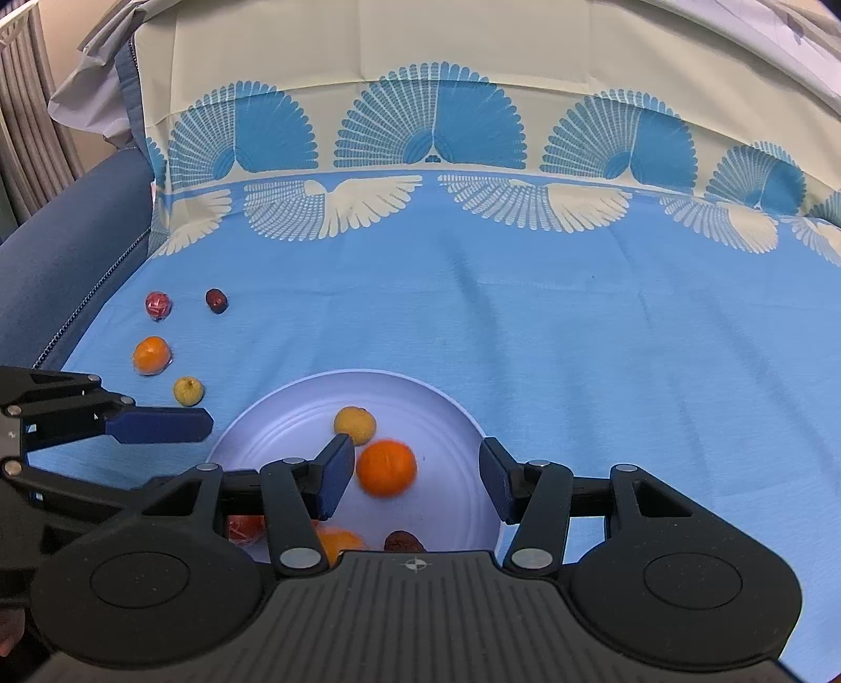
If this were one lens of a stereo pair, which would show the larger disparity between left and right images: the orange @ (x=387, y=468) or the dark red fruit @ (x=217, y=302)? the orange
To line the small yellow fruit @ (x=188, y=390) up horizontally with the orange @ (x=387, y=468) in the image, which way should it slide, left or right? right
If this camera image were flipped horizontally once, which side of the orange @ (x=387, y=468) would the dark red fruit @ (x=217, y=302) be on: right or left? right
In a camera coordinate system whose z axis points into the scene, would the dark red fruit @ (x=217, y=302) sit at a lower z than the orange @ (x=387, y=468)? no
